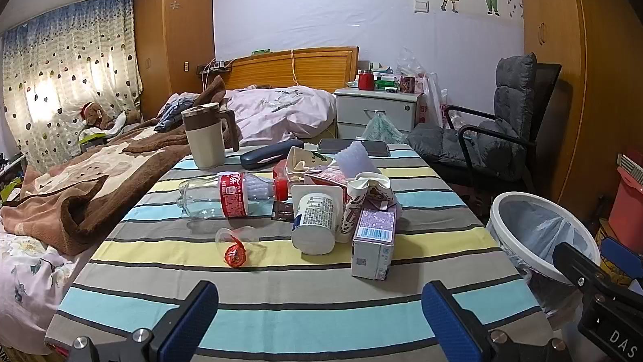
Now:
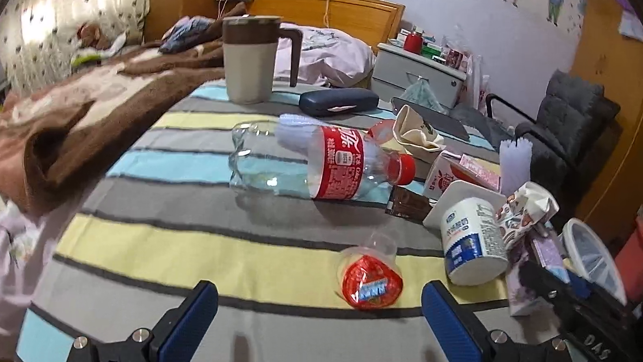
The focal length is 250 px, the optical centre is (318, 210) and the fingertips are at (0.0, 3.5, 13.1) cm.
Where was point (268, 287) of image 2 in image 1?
[192, 260]
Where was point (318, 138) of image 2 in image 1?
[219, 182]
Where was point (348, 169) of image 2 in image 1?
[234, 196]
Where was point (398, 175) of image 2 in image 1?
[275, 194]
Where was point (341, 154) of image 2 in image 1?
[229, 188]
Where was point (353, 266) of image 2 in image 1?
[230, 247]
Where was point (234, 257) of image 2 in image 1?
[179, 249]
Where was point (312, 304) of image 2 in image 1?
[211, 265]
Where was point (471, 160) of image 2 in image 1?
[333, 170]
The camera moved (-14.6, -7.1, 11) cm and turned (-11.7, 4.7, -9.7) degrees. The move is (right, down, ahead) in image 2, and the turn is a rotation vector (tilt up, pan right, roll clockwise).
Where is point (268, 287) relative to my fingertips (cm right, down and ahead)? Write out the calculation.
Match in image 1: (192, 260)
Lens distortion: too large to triangulate
Estimated depth ≈ 14.8 cm
Right of the camera ≈ -3.1 cm
Down from the camera ≈ 4.7 cm
From the fingertips = (right, down, depth) − fingertips = (-3.1, 4.7, 14.8) − (0.0, 3.5, 13.1) = (-3.1, 1.2, 1.7) cm
Between the fingers? maybe
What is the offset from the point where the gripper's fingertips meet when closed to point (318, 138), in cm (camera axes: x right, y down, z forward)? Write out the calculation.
Match in image 1: (219, 182)
Lens distortion: too large to triangulate
Estimated depth ≈ 17.7 cm
Right of the camera = (x − centre x) × depth / focal length = (318 − 318) × 17.7 / 250 = 0.0 cm
Down from the camera = (y − centre y) × depth / focal length = (138 − 210) × 17.7 / 250 = -5.1 cm
From the fingertips = (right, down, depth) − fingertips = (0.0, -5.1, 17.7) − (0.0, 3.5, 13.1) = (0.0, -8.6, 4.6) cm
Between the fingers? no
